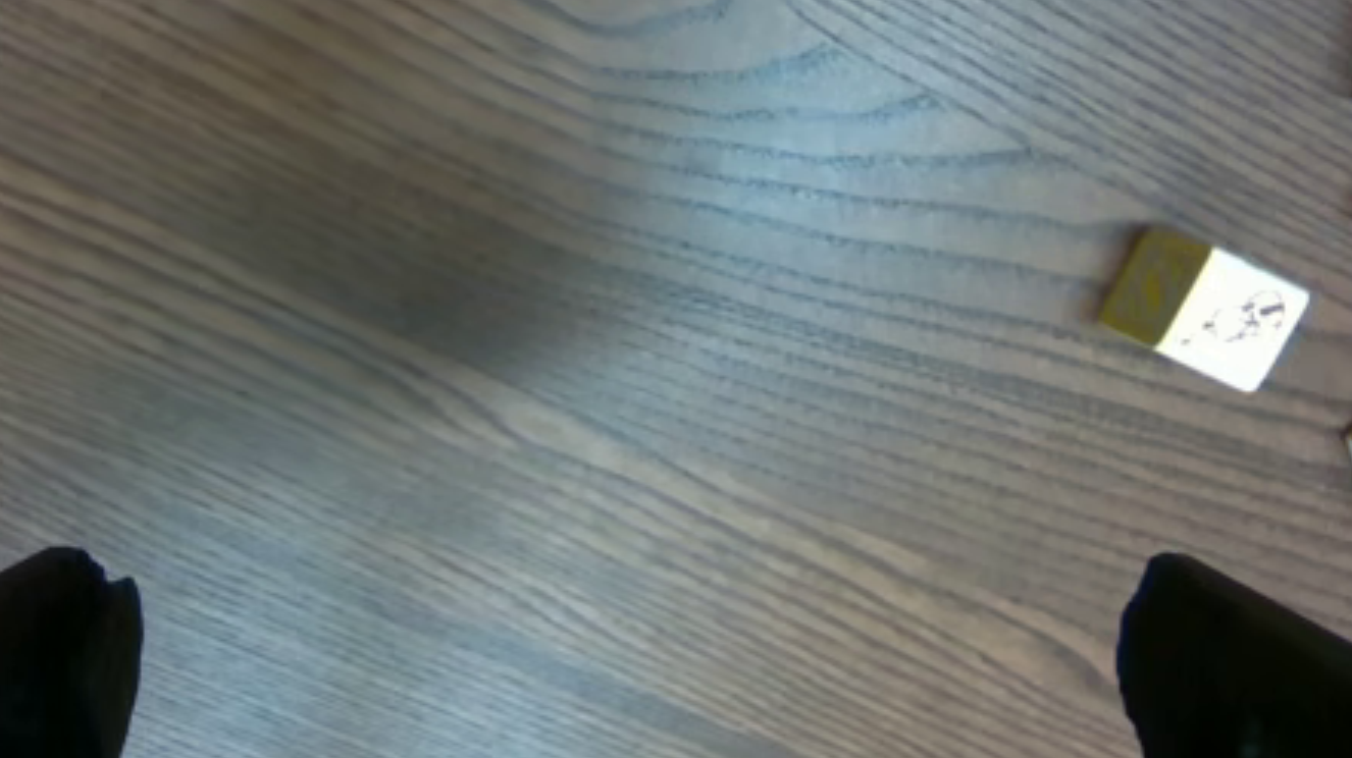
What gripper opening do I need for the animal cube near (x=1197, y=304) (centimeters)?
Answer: 2.9 centimeters
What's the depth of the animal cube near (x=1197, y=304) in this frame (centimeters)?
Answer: 25.1 centimeters
